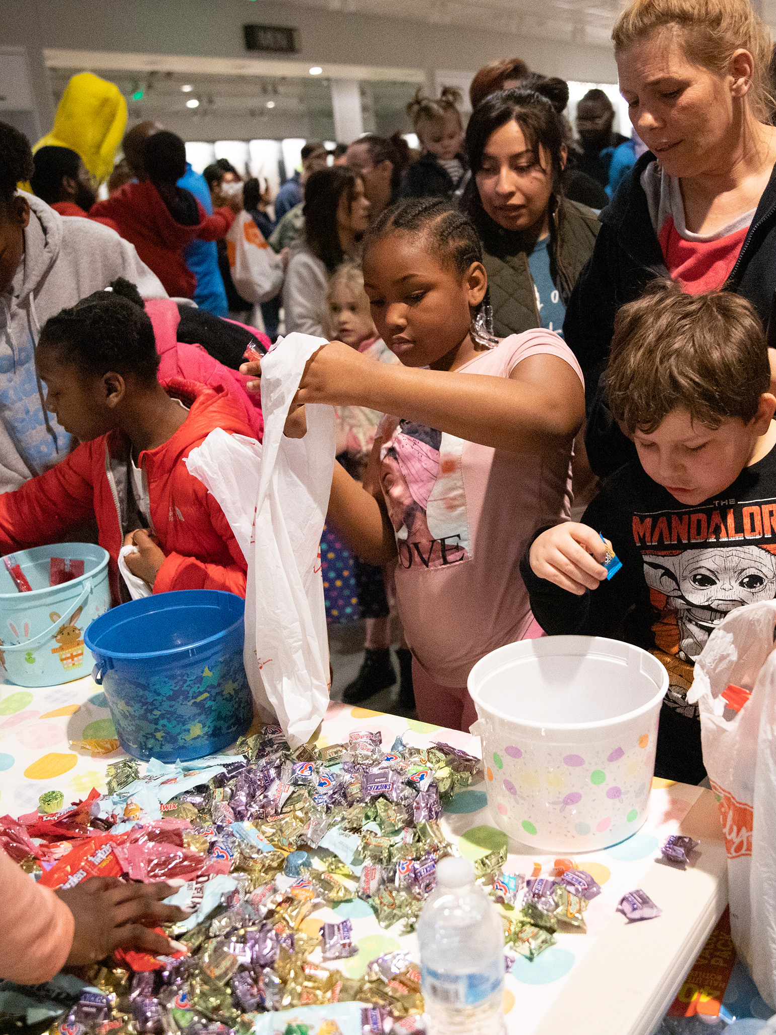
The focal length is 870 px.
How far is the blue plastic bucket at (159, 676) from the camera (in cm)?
137.4
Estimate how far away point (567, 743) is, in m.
1.104
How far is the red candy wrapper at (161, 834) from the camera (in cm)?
119.0
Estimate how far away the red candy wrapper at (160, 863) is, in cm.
112.9
